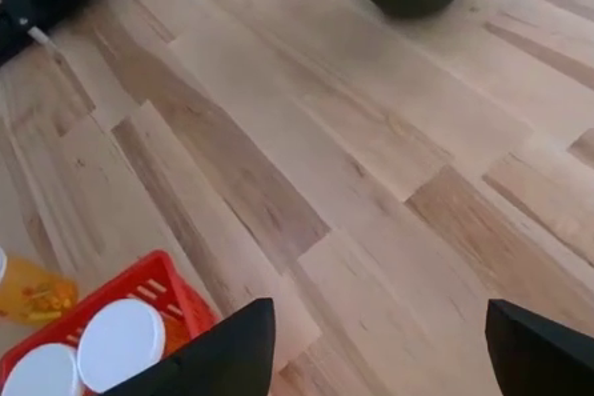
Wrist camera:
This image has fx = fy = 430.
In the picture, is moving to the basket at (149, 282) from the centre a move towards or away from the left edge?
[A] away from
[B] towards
B

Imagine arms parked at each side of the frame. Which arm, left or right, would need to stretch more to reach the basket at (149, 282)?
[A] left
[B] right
B

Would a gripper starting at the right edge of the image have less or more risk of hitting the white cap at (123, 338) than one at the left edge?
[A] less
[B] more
A

